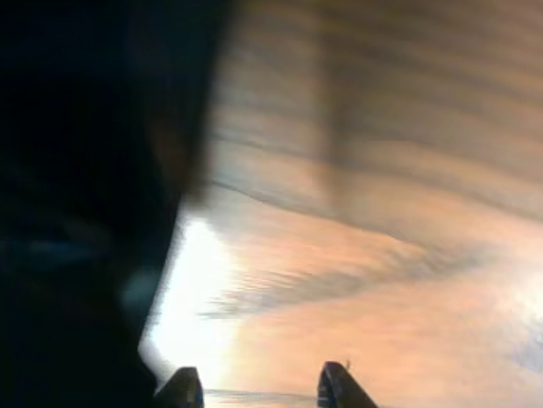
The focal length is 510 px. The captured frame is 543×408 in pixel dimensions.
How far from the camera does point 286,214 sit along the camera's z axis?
117 millimetres

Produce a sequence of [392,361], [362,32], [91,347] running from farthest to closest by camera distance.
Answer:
[392,361], [91,347], [362,32]

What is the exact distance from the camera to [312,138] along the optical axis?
0.11 meters

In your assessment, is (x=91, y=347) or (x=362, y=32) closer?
(x=362, y=32)

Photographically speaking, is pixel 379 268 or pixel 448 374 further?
pixel 448 374

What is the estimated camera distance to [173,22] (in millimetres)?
92

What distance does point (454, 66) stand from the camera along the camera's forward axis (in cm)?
10.7

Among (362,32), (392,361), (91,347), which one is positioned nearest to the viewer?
(362,32)

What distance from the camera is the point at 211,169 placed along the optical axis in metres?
0.11

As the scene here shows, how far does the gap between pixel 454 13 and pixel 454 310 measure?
0.08 metres

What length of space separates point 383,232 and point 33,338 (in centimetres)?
9.0

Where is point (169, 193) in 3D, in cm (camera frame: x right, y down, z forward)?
(-2.2, -0.2, 10.9)

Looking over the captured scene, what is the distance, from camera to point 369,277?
13.2cm

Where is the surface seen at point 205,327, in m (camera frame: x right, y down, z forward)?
(-0.017, 0.032, 0.131)

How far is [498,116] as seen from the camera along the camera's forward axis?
0.376ft

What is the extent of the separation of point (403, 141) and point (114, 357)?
0.09 m

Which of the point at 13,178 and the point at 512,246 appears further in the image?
the point at 512,246

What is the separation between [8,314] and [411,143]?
10.1 cm

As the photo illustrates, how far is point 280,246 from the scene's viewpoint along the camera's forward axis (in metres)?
0.12

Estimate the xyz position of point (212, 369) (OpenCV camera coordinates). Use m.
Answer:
(-0.016, 0.046, 0.139)

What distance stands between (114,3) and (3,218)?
1.98 inches

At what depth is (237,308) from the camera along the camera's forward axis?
12.9cm

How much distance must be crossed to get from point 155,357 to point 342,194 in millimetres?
66
